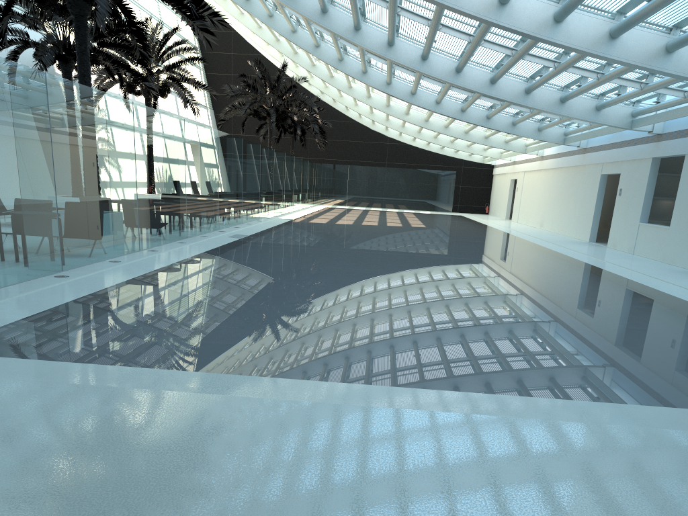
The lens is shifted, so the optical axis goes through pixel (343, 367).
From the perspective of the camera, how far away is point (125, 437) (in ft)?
11.0

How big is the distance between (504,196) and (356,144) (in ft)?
35.8

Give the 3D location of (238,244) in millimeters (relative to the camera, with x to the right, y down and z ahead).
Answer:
(-2479, -2860, 13722)

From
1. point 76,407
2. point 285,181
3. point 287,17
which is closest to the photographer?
point 76,407

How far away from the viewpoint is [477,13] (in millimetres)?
9712

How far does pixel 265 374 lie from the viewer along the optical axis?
4.73 m

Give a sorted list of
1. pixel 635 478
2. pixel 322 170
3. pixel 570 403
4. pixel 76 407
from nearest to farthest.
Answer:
pixel 635 478
pixel 76 407
pixel 570 403
pixel 322 170

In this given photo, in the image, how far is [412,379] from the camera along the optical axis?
190 inches

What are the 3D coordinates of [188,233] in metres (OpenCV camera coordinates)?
(-3.73, -3.20, 14.04)

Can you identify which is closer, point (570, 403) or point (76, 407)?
point (76, 407)

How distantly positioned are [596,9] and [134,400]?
10121mm

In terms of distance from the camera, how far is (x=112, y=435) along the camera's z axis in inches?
133

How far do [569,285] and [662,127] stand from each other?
8.18 metres

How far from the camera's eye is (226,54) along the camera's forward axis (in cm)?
3834

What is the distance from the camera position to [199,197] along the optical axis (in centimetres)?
1471

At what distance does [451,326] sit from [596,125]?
14.8 metres

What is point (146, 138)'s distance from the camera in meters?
11.2

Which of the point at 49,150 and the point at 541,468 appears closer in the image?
the point at 541,468

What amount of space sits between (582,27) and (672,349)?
6.36 meters

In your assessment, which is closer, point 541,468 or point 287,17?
point 541,468

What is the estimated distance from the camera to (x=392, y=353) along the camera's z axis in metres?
5.56

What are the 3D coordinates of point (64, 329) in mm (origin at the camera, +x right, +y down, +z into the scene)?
(-2720, -364, 5693)

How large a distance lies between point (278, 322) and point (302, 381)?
6.70ft
